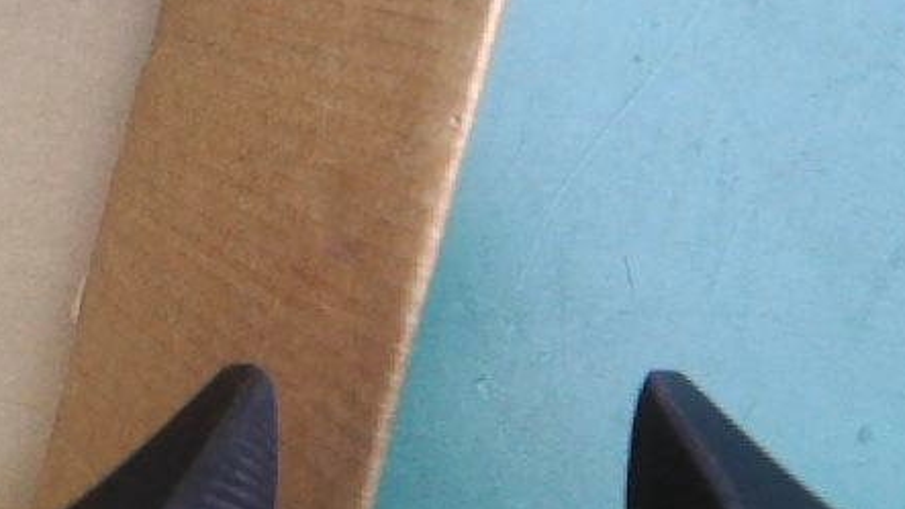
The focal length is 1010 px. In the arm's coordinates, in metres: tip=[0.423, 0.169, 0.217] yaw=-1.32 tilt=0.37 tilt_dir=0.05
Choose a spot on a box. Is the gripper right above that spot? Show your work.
Box: at (62, 217)
Where the gripper would land: (406, 303)
Error right in the image: about -0.082 m
Error up in the image: about 0.020 m
Image right, in the arm's axes = (cos(yaw), sin(yaw)) = (cos(-1.32), sin(-1.32)) = (0.248, -0.969)
Image up, in the arm's axes = (-sin(yaw), cos(yaw)) = (0.969, 0.248)
Move = error right * image right + error up * image up = -0.082 * (0.248, -0.969) + 0.020 * (0.969, 0.248) = (-0.001, 0.084) m
Target = tip + move = (0.423, 0.169) + (-0.001, 0.084) = (0.422, 0.253) m
Distance to move = sqrt((-0.001)^2 + 0.084^2) = 0.084 m
Lined up (within 0.02 m)? 0.084 >= 0.02, so no
